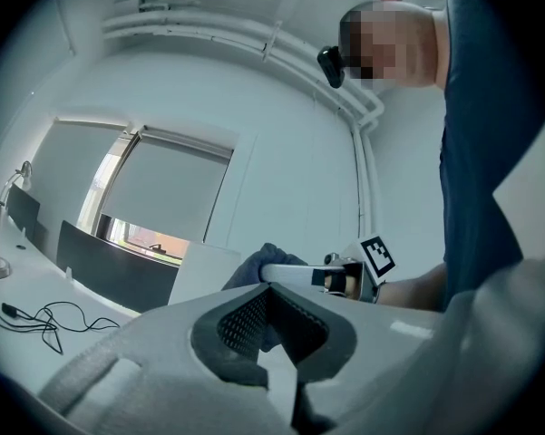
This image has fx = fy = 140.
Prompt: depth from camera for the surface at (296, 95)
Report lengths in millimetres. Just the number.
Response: 1129

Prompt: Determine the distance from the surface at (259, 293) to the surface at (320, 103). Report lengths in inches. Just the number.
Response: 75.0

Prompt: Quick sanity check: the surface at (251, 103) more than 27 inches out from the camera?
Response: Yes.

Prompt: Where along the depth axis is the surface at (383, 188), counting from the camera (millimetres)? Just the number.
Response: 1166

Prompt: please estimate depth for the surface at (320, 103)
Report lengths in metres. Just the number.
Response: 1.270

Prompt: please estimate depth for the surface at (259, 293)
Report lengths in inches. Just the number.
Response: 3.6

